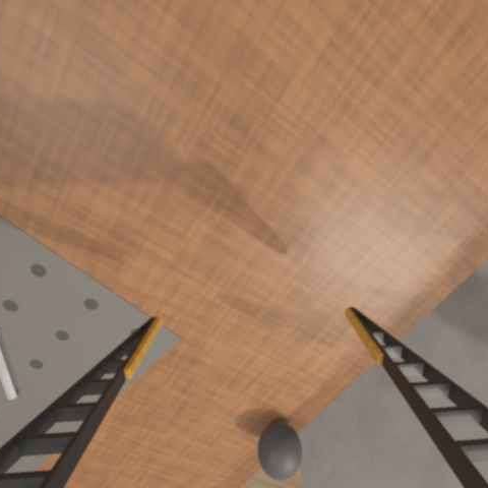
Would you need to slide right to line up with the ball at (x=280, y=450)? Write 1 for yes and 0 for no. 1
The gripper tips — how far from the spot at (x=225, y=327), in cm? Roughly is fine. Distance is 7 centimeters.
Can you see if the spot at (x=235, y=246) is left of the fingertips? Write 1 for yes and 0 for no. 1
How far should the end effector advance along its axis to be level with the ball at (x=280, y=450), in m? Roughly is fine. Something like 0.03 meters.
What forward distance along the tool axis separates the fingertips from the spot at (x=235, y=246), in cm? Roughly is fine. I'd say 4 centimeters.
